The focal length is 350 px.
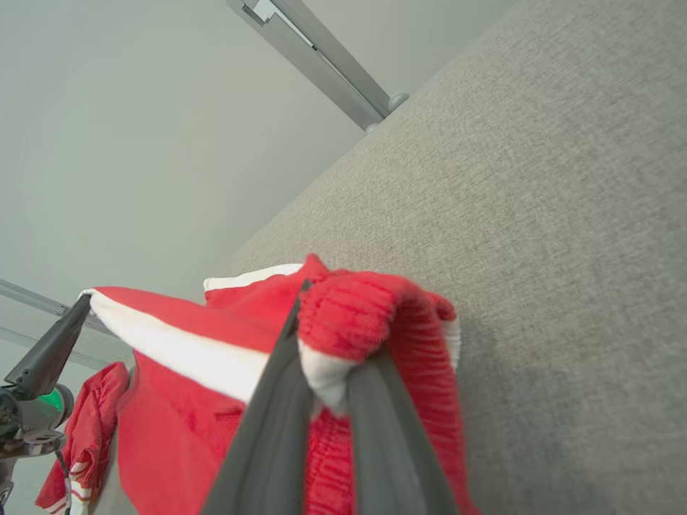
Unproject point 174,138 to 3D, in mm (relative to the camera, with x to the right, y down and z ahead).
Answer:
(-293, -207, 590)

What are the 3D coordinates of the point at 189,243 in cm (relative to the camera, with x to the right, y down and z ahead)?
(-34.2, -3.1, 76.3)

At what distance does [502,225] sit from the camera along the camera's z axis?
0.464 ft

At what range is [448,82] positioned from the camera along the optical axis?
0.776 ft

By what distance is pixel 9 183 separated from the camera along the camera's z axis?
2.091ft

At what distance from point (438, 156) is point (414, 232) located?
0.161ft

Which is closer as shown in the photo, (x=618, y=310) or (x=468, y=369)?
(x=618, y=310)

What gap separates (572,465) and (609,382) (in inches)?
0.91

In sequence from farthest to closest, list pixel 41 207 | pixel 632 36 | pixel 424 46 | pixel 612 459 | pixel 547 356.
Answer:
1. pixel 41 207
2. pixel 424 46
3. pixel 632 36
4. pixel 547 356
5. pixel 612 459

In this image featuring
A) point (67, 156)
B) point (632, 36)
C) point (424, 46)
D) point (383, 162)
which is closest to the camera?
point (632, 36)

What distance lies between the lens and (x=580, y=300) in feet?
0.36

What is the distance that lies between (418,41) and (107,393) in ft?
2.11

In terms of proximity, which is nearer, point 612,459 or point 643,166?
point 612,459

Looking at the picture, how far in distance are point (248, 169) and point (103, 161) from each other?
27.0 cm

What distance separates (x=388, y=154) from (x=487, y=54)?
0.264 ft

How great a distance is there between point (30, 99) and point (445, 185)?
70.3cm

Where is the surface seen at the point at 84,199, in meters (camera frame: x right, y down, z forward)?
(-0.524, -0.117, 0.673)

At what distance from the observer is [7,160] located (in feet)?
1.98

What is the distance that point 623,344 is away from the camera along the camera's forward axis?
3.79 inches

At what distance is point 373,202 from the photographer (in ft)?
0.72

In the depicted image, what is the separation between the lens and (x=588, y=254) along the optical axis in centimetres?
11.3

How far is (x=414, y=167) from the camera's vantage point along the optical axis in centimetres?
20.6

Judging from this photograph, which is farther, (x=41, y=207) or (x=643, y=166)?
(x=41, y=207)
